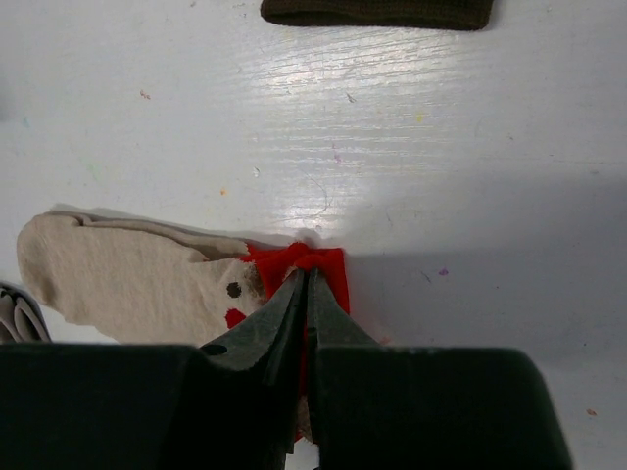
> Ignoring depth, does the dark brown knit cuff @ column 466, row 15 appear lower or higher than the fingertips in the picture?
Higher
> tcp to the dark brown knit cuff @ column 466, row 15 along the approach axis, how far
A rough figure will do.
3 centimetres
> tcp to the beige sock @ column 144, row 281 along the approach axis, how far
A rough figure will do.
3 centimetres
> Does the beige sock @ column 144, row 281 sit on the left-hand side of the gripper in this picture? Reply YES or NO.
YES
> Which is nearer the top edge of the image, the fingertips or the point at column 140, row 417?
The fingertips
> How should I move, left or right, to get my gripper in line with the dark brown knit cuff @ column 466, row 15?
Right
